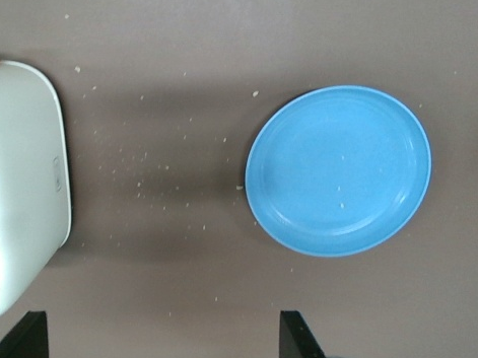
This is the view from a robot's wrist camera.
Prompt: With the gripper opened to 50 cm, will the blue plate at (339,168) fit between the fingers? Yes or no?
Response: Yes

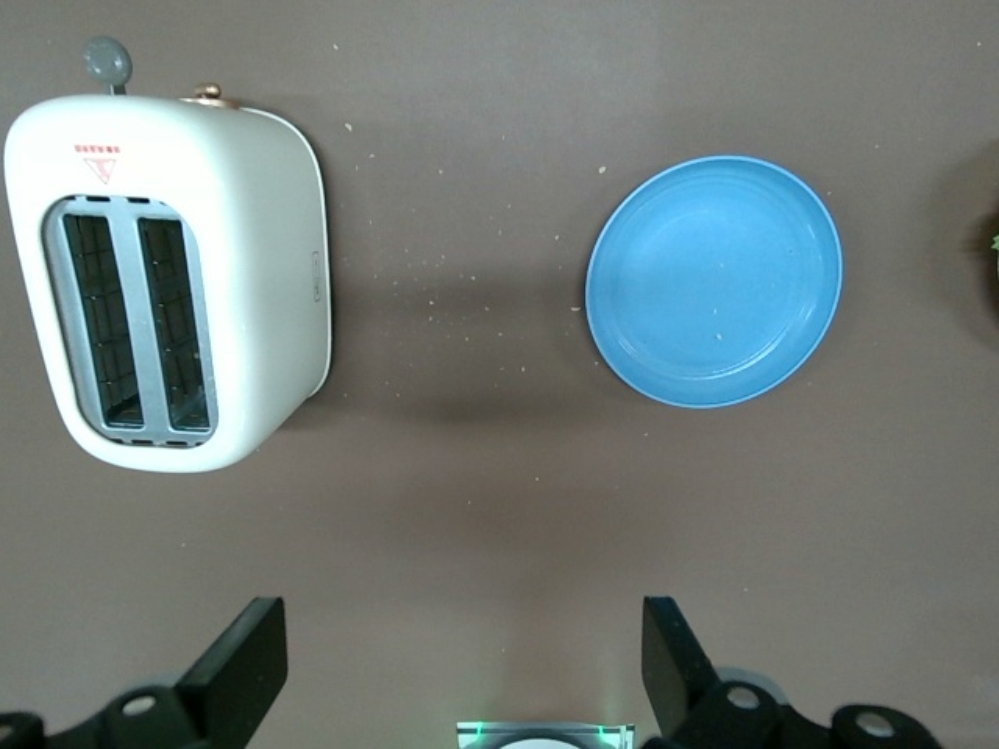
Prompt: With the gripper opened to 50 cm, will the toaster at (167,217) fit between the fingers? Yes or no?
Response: Yes

